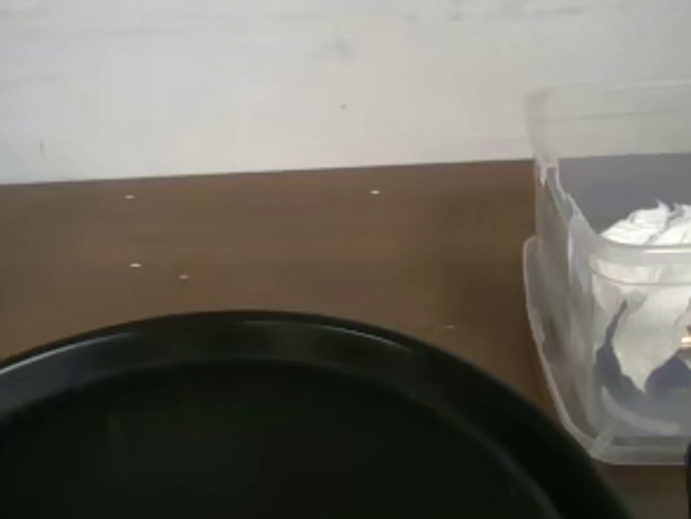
Prompt: dist pixel (x=503, y=3) to pixel (x=541, y=343)?
Options: 1.858 metres | 0.522 metres | 0.277 metres | 0.985 metres
Response: 0.277 metres

Prompt: dist pixel (x=213, y=288) to pixel (x=458, y=208)?
Options: 0.117 metres | 0.074 metres | 0.184 metres
Response: 0.184 metres

Prompt: dist pixel (x=635, y=83) to pixel (x=161, y=291)?
Options: 0.216 metres | 0.374 metres | 0.649 metres | 1.126 metres
Response: 0.374 metres

Prompt: From the camera, how far is pixel (x=147, y=267)?
Options: 1.747 metres | 0.515 metres | 0.774 metres | 1.163 metres
Response: 0.515 metres

Prompt: From where this photo was taken, how far away is pixel (x=458, y=208)?
Options: 0.136 metres | 0.548 metres | 0.273 metres
Response: 0.548 metres

Prompt: Which one is more in the foreground, pixel (x=213, y=288) or pixel (x=635, y=83)?
Options: pixel (x=635, y=83) | pixel (x=213, y=288)
Response: pixel (x=213, y=288)

Prompt: Please report the distance between the lens and pixel (x=503, y=3).
Options: 0.553 metres | 0.331 metres
Response: 0.553 metres

